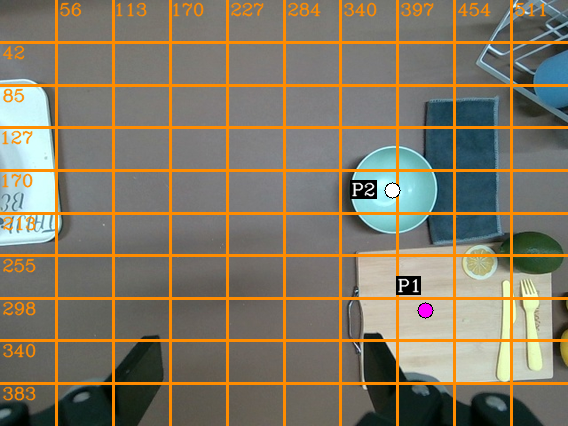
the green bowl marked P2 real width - 0.13 m
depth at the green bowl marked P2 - 0.56 m
